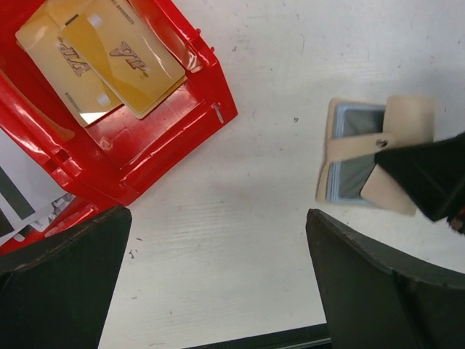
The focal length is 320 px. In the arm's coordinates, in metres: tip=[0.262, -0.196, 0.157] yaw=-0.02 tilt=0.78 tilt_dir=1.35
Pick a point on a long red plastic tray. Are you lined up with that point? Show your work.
Long red plastic tray: at (167, 142)
Spot straight below the gripper: (192, 176)
Gap right in the picture ~ -0.022 m
Gap up in the picture ~ 0.033 m
Picture right, in the arm's axes = (cos(yaw), sin(yaw)) = (cos(-0.02), sin(-0.02)) = (1.000, -0.020)
Picture up, in the arm's axes = (-sin(yaw), cos(yaw)) = (0.020, 1.000)
Move = gap right * picture right + gap up * picture up = -0.022 * (1.000, -0.020) + 0.033 * (0.020, 1.000) = (-0.021, 0.033) m
New position = tip + move = (0.262, -0.196) + (-0.021, 0.033) = (0.241, -0.163) m
Distance to move = sqrt((-0.021)**2 + 0.033**2) = 0.039 m
Lined up (within 0.02 m)? 0.039 >= 0.02, so no
